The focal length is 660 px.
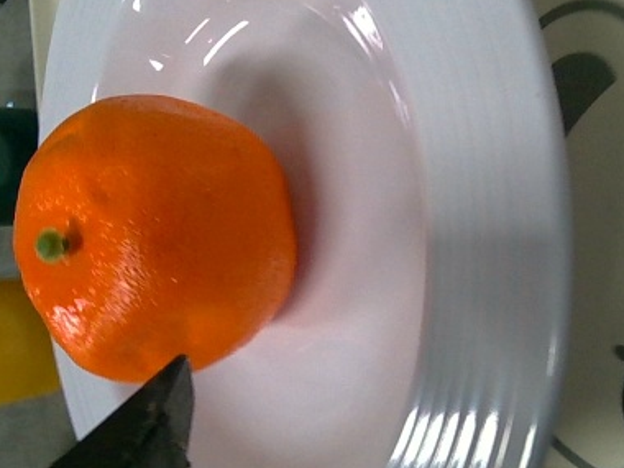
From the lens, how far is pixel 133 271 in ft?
0.493

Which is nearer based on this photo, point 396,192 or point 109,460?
point 109,460

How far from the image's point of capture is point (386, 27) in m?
0.122

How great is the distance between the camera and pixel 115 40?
8.64 inches

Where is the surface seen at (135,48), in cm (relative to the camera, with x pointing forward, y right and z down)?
(21.7, -5.8, -6.1)

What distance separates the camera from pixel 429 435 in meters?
0.119

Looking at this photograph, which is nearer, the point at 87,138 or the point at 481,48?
the point at 481,48

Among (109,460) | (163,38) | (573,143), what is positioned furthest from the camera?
(163,38)

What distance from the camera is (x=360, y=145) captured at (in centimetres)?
16.4

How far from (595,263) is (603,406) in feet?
0.087

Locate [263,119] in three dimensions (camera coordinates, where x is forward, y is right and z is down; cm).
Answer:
(19.3, -1.4, -3.4)

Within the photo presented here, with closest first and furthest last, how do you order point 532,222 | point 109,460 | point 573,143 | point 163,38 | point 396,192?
point 109,460
point 532,222
point 573,143
point 396,192
point 163,38

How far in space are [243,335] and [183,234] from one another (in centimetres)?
3.4

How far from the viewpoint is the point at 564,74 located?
0.120 meters

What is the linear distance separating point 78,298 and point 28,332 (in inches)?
7.99

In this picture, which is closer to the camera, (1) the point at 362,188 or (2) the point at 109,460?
(2) the point at 109,460

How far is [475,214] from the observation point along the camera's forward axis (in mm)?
108

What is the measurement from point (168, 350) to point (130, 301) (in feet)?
0.053

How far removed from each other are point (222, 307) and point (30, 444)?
0.319 meters

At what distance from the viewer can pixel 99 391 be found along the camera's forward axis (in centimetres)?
23.7

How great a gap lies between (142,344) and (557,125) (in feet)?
0.350

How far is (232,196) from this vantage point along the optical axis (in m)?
0.160

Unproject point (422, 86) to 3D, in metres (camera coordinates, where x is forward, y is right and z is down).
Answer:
(0.117, 0.020, -0.027)
